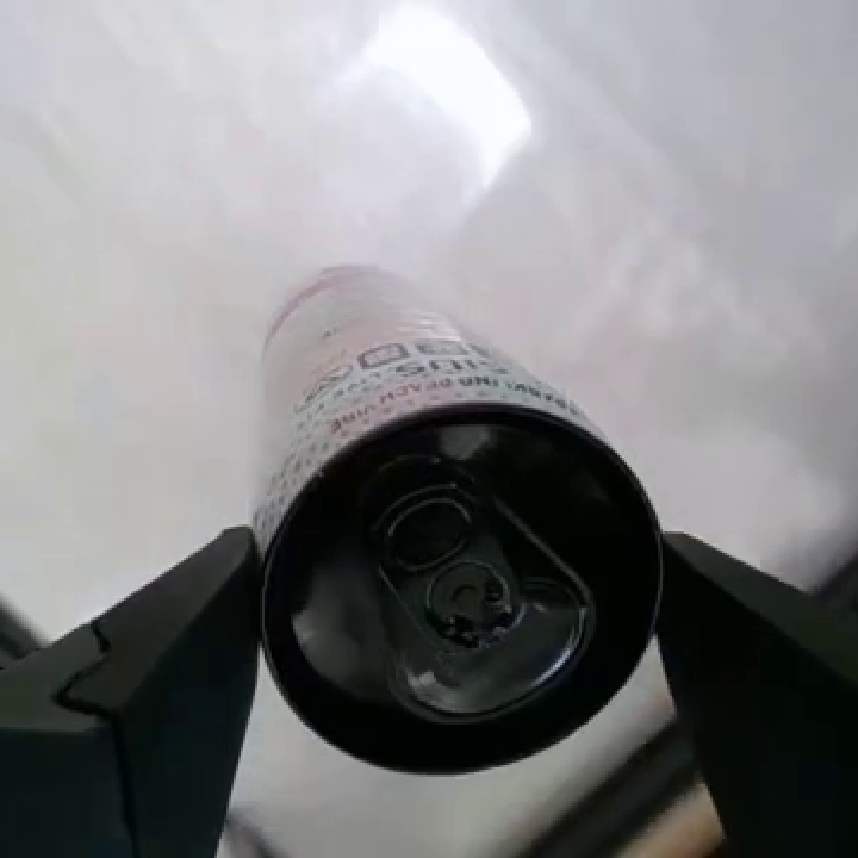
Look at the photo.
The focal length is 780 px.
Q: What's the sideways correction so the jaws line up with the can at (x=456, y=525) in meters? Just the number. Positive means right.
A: -0.002
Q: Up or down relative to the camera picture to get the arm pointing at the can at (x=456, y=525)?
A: up
